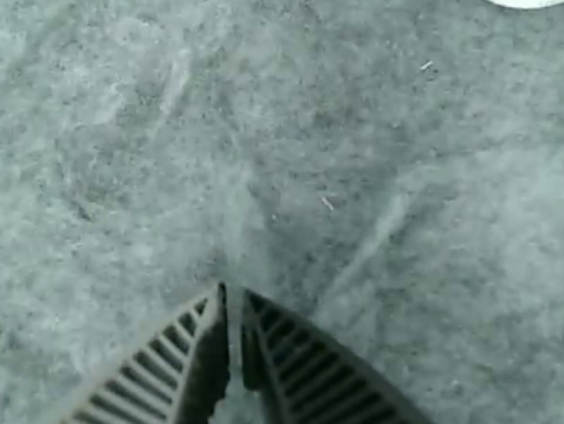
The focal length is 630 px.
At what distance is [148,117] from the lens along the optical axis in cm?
16.3

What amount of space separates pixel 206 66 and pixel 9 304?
0.260 ft

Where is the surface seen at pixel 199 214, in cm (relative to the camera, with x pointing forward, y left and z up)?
(15.6, 2.0, -0.1)

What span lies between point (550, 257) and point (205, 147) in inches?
3.52

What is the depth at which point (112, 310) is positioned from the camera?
15.6cm

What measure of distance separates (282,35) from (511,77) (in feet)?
0.202

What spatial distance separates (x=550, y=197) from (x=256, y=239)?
0.238ft

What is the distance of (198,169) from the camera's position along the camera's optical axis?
0.159 m

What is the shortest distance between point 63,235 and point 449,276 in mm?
98

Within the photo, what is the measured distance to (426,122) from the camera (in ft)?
0.520

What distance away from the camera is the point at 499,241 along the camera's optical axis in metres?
0.151

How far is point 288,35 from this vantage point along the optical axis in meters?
0.175

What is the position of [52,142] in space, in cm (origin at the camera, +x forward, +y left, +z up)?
(16.7, 6.0, 1.8)

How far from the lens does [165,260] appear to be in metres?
0.155

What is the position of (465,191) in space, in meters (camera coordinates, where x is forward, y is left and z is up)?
(0.154, -0.045, 0.005)

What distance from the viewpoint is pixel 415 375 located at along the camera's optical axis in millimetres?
148

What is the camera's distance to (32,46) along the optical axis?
6.93 inches

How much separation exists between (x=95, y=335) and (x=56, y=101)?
6.1 cm
